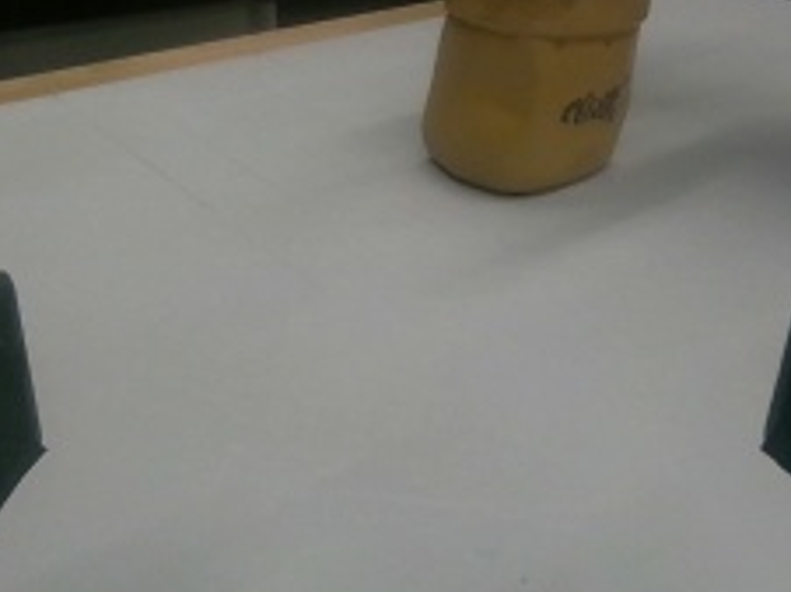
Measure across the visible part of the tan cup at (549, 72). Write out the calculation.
Actual span ≈ 7.4 cm
Edges: (440, 51), (629, 88)
Span in the image = √((629 - 440)² + (88 - 51)²) = 193 px
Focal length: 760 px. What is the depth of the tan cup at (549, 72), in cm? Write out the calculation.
Depth = focal length · actual span / span in the image = 760 · 7.4 / 193 = 29.1 cm
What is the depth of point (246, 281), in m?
0.245
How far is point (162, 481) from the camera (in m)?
0.176
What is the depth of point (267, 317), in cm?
23.0
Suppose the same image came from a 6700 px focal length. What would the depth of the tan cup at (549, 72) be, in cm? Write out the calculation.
Depth = focal length · actual span / span in the image = 6700 · 7.4 / 193 = 256.9 cm
